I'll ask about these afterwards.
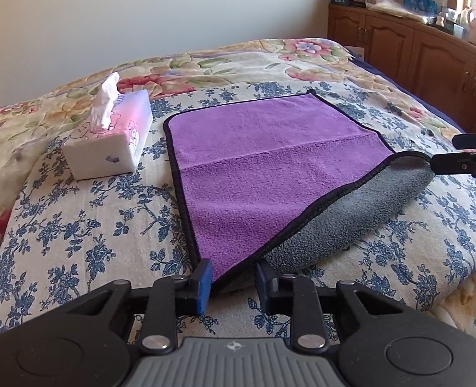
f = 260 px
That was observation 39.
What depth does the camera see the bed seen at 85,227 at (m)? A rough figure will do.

Roughly 0.22 m.

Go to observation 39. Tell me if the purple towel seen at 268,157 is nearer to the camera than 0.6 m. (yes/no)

Yes.

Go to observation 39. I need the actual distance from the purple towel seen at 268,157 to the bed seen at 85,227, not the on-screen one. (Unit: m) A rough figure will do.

Roughly 0.20 m.

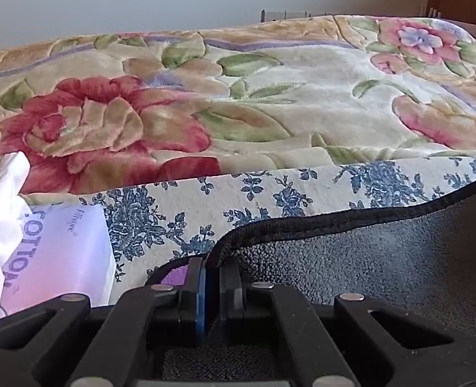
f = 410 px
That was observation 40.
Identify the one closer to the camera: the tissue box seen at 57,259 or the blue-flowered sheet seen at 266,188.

The tissue box.

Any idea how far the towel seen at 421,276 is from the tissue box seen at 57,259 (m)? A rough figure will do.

Roughly 0.18 m.

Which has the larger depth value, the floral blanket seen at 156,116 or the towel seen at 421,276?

The floral blanket.

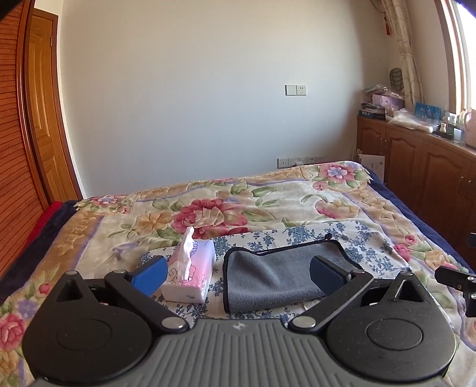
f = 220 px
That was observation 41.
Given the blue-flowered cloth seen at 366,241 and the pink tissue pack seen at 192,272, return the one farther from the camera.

The blue-flowered cloth.

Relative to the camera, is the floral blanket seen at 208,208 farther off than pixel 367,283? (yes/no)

Yes.

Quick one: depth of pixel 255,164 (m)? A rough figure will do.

Roughly 1.68 m.

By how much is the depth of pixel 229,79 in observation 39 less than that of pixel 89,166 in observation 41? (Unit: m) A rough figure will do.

0.91 m.

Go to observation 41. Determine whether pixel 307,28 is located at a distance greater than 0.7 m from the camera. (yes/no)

Yes.

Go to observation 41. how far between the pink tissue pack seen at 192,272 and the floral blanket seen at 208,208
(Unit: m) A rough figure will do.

Roughly 0.40 m.

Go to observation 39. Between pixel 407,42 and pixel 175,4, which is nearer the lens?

Pixel 407,42.

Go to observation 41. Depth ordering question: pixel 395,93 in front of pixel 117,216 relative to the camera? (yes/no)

No.

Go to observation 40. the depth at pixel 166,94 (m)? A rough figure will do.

Roughly 0.50 m.

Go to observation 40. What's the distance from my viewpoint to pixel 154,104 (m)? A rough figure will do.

Roughly 0.48 m.

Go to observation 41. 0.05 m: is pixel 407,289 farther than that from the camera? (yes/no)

Yes.

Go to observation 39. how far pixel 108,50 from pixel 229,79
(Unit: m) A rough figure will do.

Roughly 1.08 m.

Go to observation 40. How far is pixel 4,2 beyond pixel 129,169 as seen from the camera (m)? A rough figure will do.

Roughly 0.72 m.

